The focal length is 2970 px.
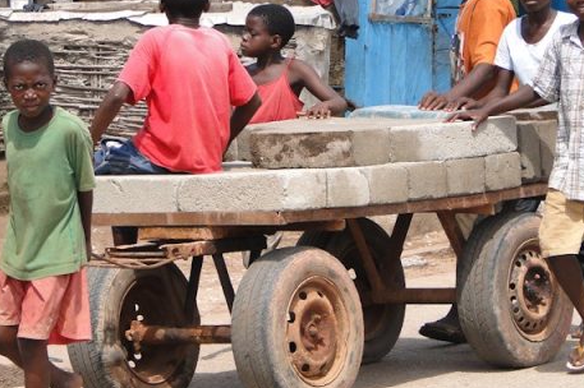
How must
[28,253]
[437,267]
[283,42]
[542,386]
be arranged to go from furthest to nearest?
[437,267] > [283,42] > [542,386] > [28,253]

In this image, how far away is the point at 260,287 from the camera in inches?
448

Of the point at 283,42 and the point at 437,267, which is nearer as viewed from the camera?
the point at 283,42

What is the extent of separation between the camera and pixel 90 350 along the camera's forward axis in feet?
38.9

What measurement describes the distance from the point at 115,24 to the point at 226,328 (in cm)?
1336

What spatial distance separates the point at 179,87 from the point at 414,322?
5.20 m

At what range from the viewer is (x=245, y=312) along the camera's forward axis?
1131 centimetres

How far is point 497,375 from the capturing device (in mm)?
13179

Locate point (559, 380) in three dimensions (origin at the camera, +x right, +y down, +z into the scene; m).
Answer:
(1.14, 0.80, 12.65)

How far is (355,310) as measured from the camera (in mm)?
12158

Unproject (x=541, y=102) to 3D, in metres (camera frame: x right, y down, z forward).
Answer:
(1.21, -0.44, 14.35)

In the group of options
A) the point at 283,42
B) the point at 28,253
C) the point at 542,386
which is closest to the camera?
the point at 28,253

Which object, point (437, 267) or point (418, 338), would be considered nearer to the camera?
point (418, 338)

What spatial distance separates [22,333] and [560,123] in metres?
3.40

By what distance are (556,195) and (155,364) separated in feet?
6.13

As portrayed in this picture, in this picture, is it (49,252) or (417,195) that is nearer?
(49,252)

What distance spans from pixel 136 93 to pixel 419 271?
9650mm

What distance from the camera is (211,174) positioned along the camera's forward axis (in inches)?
473

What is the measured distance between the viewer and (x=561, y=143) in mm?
12860

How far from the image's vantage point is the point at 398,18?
28.7m

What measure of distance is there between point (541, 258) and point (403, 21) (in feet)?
50.3

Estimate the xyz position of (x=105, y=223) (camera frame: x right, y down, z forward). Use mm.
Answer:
(-752, 121, 11951)

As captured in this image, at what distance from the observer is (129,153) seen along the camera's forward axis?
487 inches
